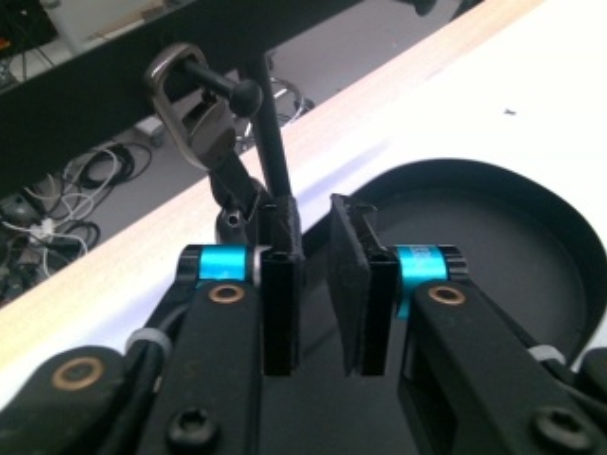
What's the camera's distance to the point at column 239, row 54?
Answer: 140 millimeters.
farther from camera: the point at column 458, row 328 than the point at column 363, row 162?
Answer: No.
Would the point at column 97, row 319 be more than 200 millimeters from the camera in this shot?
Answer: Yes.
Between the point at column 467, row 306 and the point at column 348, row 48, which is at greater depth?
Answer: The point at column 348, row 48.
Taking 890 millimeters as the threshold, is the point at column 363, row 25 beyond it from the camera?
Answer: Yes.
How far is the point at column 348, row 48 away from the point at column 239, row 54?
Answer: 1875 millimeters.
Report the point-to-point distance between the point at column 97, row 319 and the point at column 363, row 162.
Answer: 241 millimeters.
